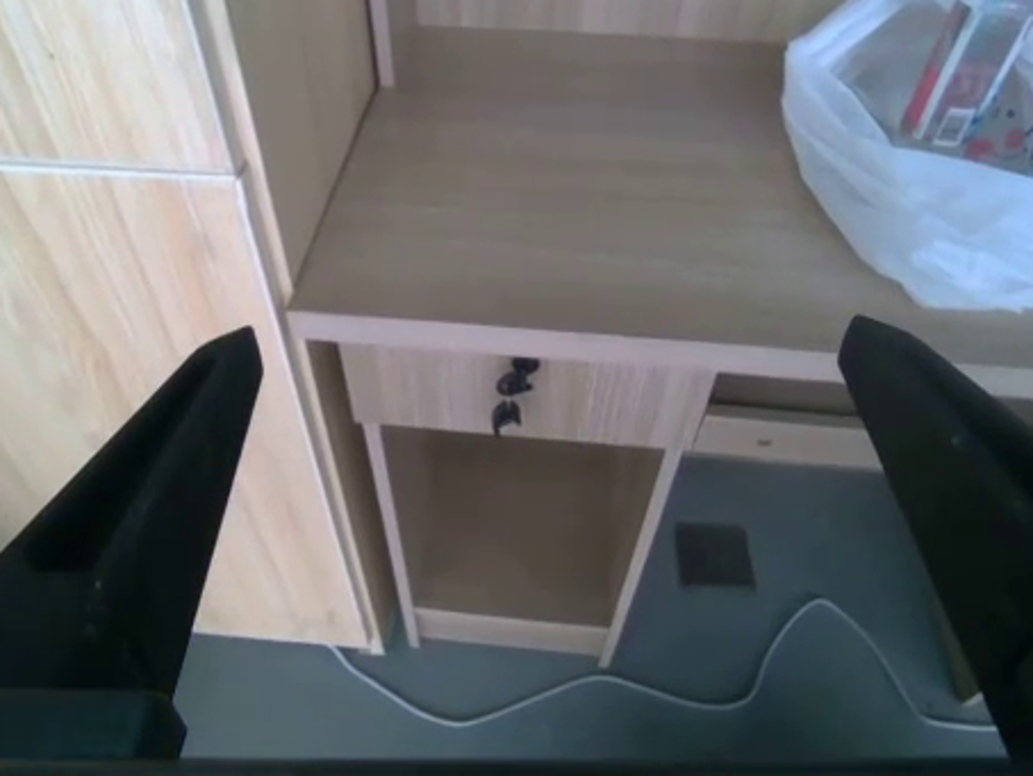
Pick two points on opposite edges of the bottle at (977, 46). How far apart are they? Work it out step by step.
Physical size ≈ 5.3 cm
Opposite edges: (942, 29), (1012, 64)
Apparent size = √((1012 - 942)² + (64 - 29)²) = 78 px
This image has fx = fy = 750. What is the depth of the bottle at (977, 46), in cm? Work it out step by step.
Distance = focal length · physical size / apparent size = 750 · 5.3 / 78 = 51.0 cm
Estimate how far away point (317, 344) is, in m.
0.54
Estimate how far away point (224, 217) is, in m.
0.44
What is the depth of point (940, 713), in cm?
93.1
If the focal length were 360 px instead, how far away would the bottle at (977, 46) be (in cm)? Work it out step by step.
Distance = focal length · physical size / apparent size = 360 · 5.3 / 78 = 24.5 cm
